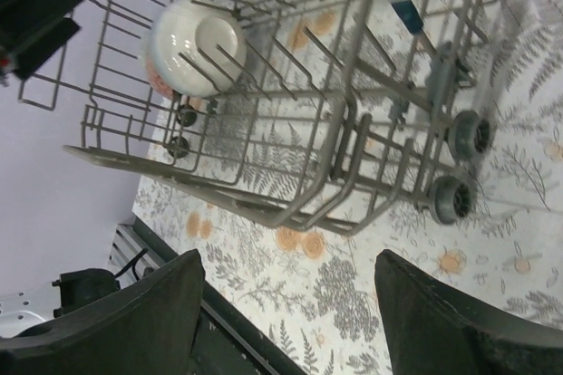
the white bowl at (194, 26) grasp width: 0.107 metres
